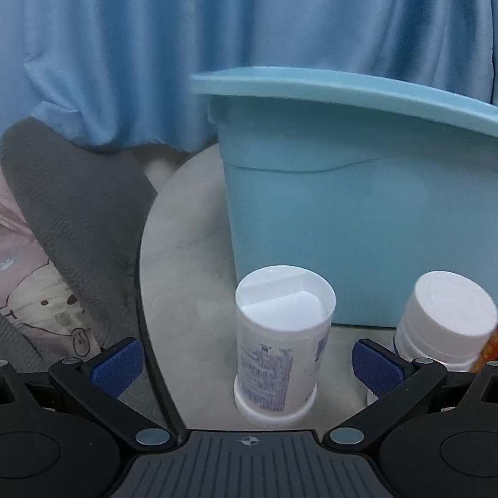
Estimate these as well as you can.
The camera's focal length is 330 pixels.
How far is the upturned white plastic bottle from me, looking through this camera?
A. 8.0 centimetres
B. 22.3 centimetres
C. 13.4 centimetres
C. 13.4 centimetres

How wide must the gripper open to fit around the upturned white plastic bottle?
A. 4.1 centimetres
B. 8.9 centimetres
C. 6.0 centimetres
A. 4.1 centimetres

